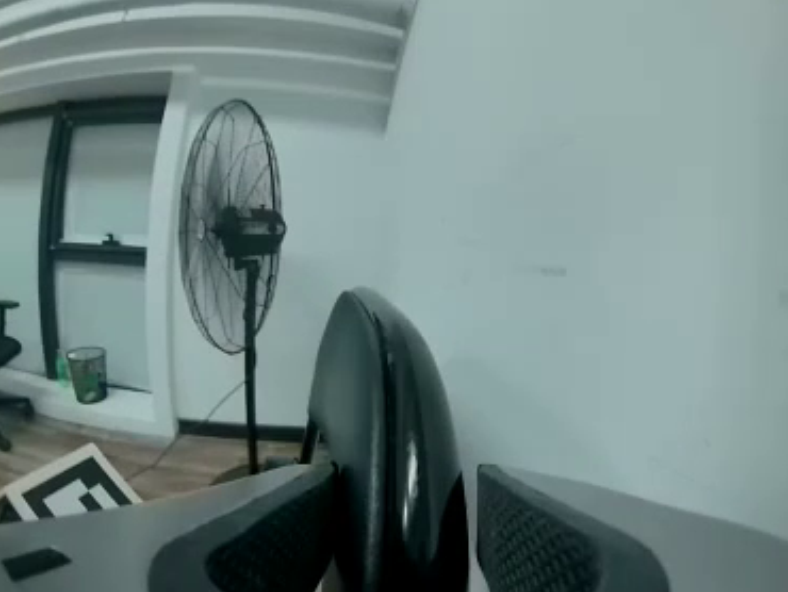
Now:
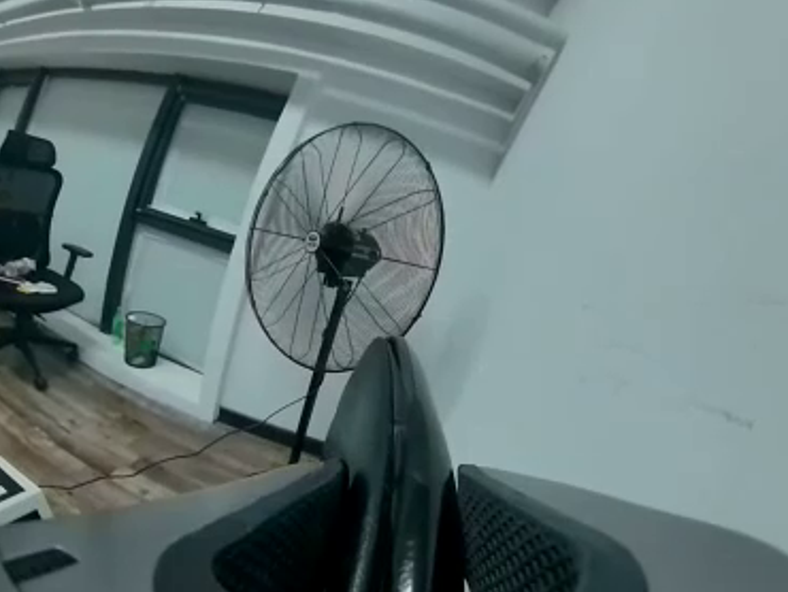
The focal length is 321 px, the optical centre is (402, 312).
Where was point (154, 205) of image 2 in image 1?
[66, 238]
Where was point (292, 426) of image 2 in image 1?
[241, 418]
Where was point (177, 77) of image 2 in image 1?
[60, 105]
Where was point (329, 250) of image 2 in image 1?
[228, 234]
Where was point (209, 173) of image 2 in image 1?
[110, 192]
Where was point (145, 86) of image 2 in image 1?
[32, 122]
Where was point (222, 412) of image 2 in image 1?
[181, 423]
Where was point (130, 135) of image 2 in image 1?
[28, 175]
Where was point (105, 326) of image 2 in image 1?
[50, 373]
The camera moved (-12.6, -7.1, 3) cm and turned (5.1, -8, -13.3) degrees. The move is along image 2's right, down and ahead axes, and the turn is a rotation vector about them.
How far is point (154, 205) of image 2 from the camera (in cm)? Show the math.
In image 1: (66, 238)
Lens distortion: too large to triangulate
Depth by eye: about 165.0 cm
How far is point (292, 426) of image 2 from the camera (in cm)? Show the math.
In image 1: (241, 418)
Lens distortion: too large to triangulate
Depth by eye: about 152.5 cm
